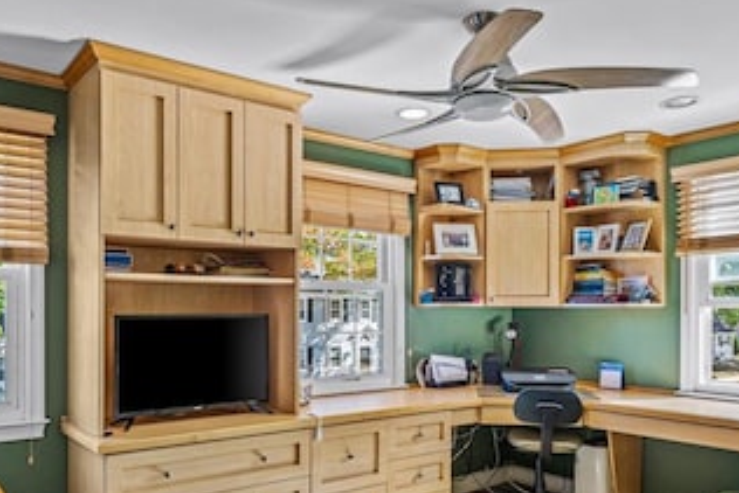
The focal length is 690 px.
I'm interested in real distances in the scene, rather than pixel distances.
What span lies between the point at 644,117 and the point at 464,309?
1.69 metres

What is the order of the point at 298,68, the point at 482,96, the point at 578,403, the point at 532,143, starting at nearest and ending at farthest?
the point at 482,96, the point at 298,68, the point at 578,403, the point at 532,143

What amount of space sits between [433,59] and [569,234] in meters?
1.99

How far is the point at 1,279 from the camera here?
3071 mm

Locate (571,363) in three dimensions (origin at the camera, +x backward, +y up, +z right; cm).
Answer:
(-473, -82, 140)

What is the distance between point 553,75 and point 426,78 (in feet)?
2.87

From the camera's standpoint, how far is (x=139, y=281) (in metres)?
3.08

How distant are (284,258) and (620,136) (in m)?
2.19

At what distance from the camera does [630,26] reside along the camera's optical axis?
8.76 ft

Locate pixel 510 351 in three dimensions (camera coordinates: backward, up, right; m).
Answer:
(-4.96, -0.78, 1.03)

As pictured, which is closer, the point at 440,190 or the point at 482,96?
the point at 482,96

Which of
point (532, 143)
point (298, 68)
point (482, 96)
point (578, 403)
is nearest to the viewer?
point (482, 96)

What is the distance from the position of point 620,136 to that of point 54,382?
339 centimetres

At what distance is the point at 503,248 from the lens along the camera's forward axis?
4.51 meters

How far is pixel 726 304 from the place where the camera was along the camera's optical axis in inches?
159

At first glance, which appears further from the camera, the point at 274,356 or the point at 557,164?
the point at 557,164

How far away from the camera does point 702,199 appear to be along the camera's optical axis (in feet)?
13.6

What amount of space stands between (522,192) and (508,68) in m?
2.15

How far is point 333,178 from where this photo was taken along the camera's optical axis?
4139mm

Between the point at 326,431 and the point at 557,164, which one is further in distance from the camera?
the point at 557,164

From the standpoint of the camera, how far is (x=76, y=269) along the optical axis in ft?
10.0

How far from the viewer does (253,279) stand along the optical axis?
3317 millimetres

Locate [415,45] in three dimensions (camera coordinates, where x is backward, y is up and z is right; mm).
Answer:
(-2814, 780, 179)
